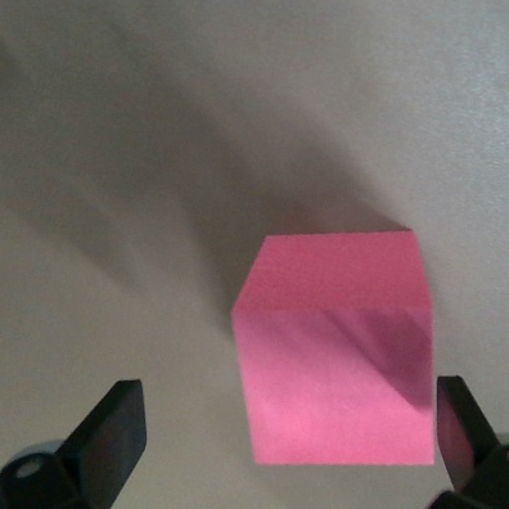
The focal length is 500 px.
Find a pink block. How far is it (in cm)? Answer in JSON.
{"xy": [334, 310], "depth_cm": 14.6}
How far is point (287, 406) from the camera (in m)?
0.156
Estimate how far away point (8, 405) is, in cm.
23.5
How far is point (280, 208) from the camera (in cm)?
19.8
